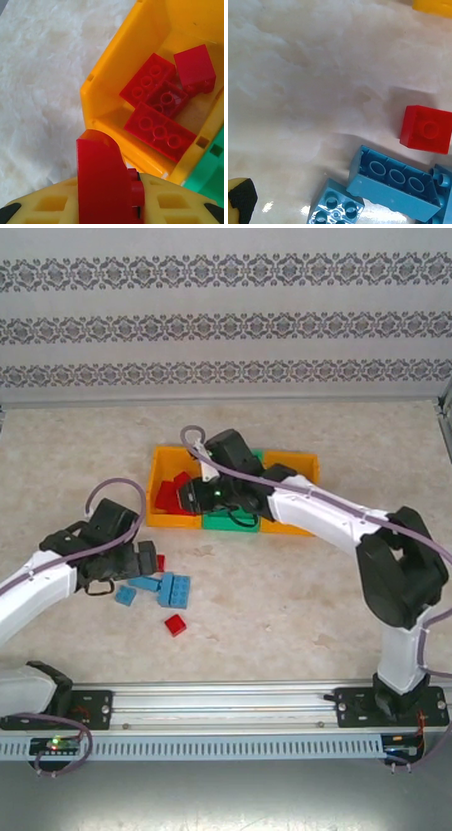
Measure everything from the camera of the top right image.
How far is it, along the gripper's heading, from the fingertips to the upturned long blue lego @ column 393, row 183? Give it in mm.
I'd say 41 millimetres.
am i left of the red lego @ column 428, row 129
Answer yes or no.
Yes
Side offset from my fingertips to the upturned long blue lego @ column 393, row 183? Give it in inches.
I'd say 1.1 inches to the right.
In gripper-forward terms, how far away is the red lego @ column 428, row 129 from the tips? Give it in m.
0.063 metres in the pointing direction.
